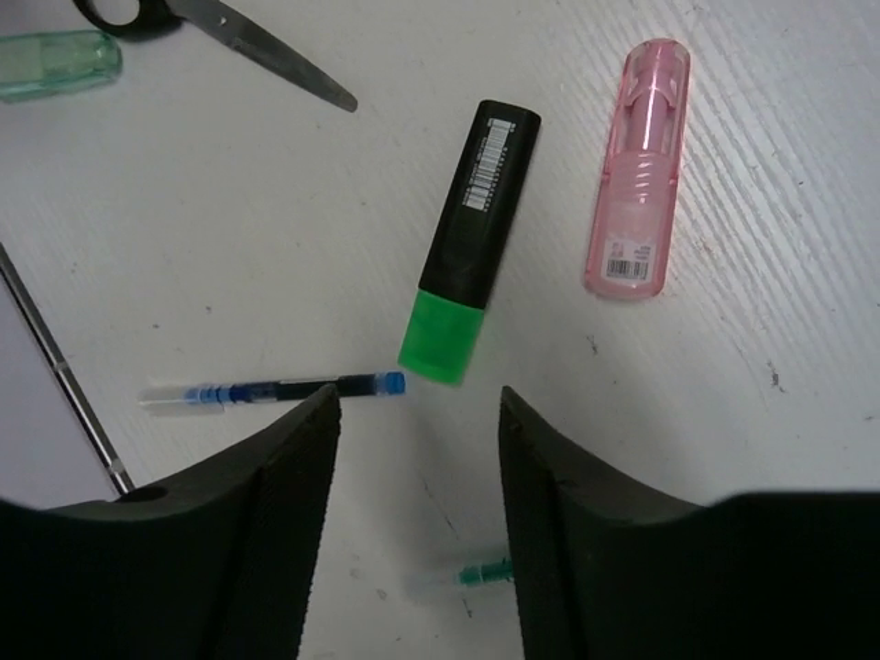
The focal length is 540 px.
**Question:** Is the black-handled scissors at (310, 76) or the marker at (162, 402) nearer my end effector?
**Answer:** the black-handled scissors

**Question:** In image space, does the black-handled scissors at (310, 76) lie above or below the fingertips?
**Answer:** above

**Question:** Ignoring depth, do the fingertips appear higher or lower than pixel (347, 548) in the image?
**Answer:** higher

